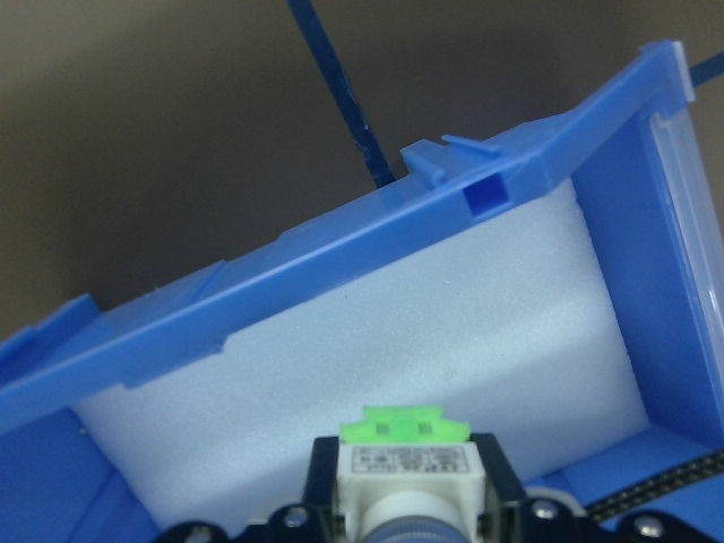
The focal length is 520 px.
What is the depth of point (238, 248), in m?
0.276
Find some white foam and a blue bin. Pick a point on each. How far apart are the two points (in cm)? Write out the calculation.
White foam: pixel (491, 325), depth ~ 27.5 cm
Blue bin: pixel (625, 146), depth ~ 21.0 cm
Difference across the image ~ 8.8 cm
Depth difference = 27.5 - 21.0 = 6.5 cm
Total distance = sqrt(difference across the image**2 + depth difference**2) = sqrt(8.8**2 + 6.5**2) = 10.9 cm
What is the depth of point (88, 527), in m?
0.249
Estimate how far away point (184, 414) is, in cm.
27.8
